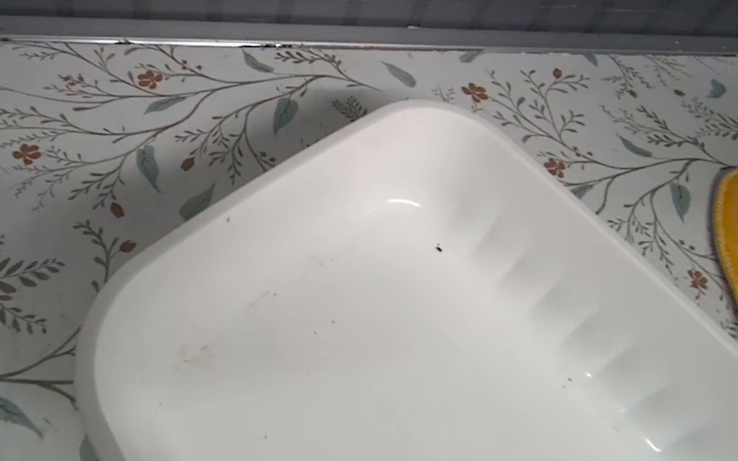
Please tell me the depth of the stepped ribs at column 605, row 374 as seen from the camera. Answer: approx. 34.4 centimetres
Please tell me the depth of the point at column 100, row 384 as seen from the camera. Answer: approx. 21.3 centimetres
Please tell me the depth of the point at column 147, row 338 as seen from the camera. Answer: approx. 27.2 centimetres
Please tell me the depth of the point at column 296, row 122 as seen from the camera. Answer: approx. 39.1 centimetres
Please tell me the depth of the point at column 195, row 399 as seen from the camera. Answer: approx. 28.5 centimetres
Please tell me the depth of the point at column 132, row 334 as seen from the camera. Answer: approx. 25.1 centimetres
